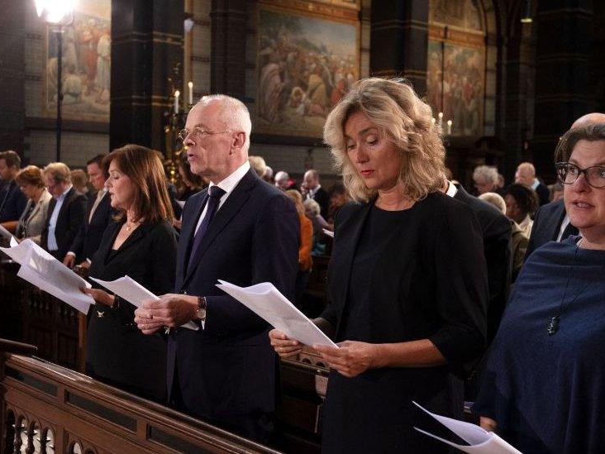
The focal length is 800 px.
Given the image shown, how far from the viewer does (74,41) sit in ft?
48.9

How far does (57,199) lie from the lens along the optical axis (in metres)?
7.51

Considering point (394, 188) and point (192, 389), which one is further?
point (192, 389)

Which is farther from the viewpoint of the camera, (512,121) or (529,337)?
(512,121)

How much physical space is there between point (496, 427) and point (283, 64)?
636 inches

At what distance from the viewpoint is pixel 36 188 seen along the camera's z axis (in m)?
7.77

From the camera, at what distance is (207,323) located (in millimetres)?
2795

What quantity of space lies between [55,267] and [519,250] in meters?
2.92

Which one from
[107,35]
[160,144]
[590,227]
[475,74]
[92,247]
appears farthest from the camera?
[475,74]

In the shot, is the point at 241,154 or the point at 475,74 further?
the point at 475,74

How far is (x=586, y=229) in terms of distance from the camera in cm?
190

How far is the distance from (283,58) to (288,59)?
133 millimetres

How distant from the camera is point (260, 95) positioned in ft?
57.1

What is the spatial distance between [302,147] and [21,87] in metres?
6.48

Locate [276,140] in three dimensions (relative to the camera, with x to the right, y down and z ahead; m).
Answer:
(-0.57, -1.91, 17.67)

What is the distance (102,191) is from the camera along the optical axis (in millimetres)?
6253

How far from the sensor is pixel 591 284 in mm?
1874

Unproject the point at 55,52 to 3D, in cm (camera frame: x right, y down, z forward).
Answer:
(-444, -314, 1456)

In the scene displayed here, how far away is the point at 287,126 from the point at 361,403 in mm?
16006

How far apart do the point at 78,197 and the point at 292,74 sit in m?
11.0

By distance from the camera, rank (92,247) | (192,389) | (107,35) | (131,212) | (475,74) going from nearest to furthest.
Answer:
(192,389) < (131,212) < (92,247) < (107,35) < (475,74)

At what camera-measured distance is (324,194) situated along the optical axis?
12.8m

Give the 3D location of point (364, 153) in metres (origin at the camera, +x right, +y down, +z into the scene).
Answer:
(0.17, -0.20, 2.17)
